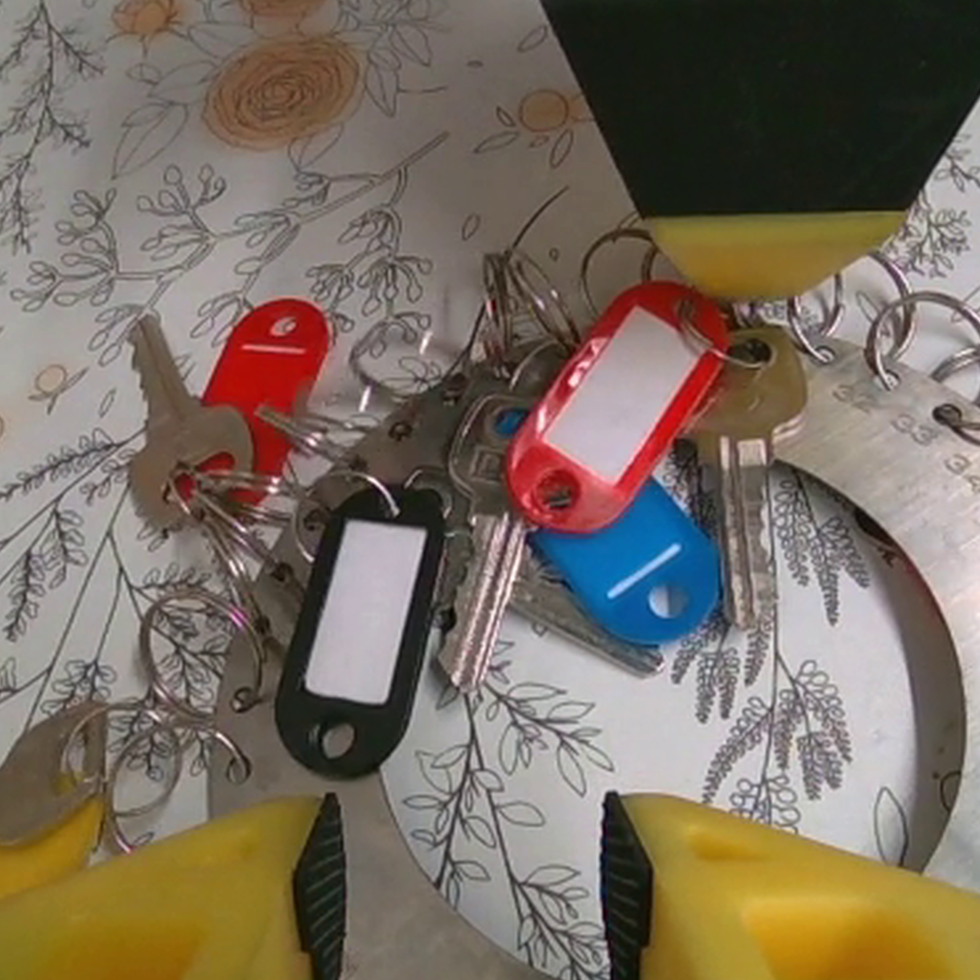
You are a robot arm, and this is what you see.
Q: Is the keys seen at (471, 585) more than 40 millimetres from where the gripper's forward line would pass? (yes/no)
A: No
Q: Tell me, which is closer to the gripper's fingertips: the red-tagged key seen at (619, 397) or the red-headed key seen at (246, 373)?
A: The red-tagged key
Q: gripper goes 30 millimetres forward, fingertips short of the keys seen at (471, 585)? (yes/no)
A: Yes
